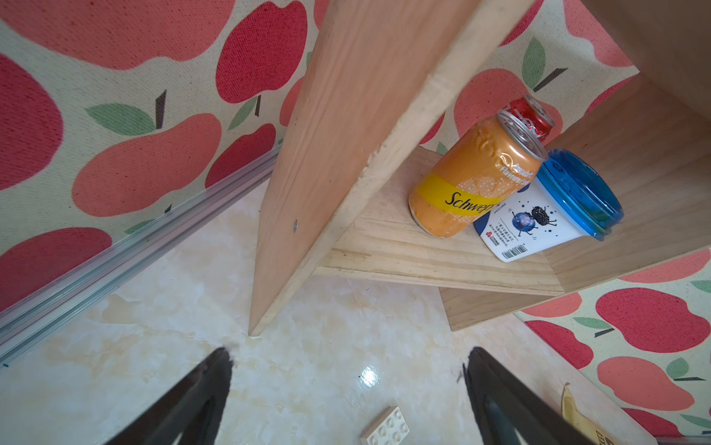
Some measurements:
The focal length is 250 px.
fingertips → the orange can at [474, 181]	6.9 in
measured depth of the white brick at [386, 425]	13.2 in
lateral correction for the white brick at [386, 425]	Right by 1.9 in
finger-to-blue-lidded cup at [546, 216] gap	10.3 in
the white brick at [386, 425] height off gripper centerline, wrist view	Down by 11.7 in
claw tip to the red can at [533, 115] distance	14.1 in
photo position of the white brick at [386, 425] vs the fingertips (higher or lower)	Lower
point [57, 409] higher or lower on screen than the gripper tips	Lower
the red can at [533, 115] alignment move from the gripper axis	Right by 9.0 in; up by 2.2 in
